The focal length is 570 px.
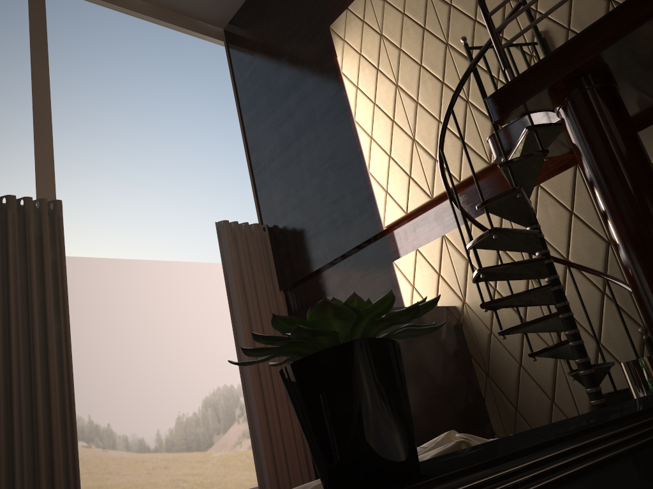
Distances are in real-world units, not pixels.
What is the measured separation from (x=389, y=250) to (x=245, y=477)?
2961mm

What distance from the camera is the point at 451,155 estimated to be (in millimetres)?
4698

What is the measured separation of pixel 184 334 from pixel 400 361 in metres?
5.94

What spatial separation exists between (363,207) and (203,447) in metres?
3.01

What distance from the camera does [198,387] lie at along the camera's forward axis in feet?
20.2

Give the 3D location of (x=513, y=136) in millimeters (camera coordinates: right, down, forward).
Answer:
(1180, -682, 3566)

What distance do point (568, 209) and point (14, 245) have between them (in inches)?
175

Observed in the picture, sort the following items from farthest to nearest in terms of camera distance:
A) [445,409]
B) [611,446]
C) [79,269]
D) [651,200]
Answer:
[79,269]
[445,409]
[651,200]
[611,446]

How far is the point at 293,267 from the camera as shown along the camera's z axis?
6277mm

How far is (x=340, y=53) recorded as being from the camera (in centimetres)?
585

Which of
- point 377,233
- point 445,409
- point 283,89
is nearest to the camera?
point 445,409

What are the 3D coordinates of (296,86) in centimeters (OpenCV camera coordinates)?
(-35, -180, 645)

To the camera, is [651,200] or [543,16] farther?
[543,16]

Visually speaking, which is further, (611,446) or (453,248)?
(453,248)

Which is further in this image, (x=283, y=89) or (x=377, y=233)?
(x=283, y=89)

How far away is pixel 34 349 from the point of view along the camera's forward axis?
4581mm

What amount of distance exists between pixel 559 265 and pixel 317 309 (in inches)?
148

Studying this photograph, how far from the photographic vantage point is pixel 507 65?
10.5 ft

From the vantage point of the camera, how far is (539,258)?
3.40m

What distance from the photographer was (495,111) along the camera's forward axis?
3.19 m

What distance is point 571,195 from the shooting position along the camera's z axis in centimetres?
390

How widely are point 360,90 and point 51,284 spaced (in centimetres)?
337

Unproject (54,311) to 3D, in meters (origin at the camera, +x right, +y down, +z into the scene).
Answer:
(-2.33, 0.57, 4.85)
